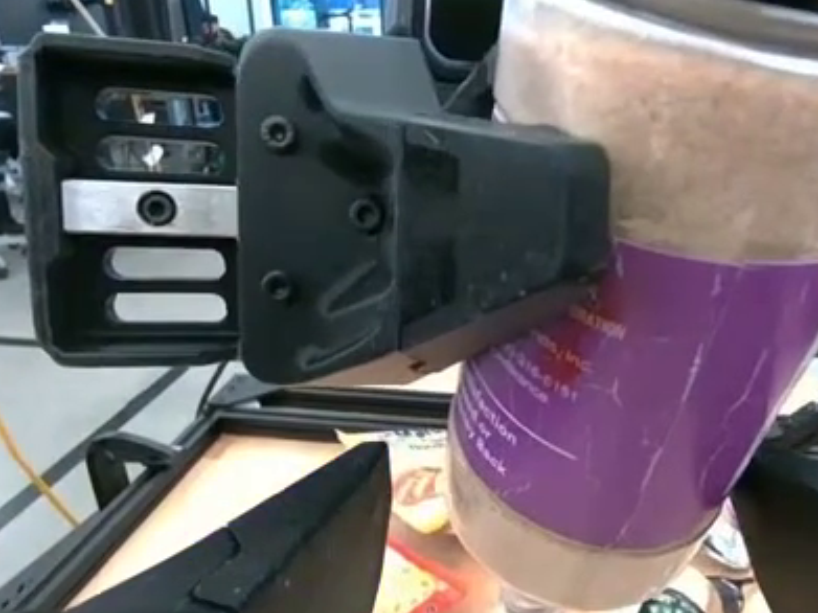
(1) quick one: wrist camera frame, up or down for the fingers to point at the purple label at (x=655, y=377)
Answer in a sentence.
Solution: It's up.
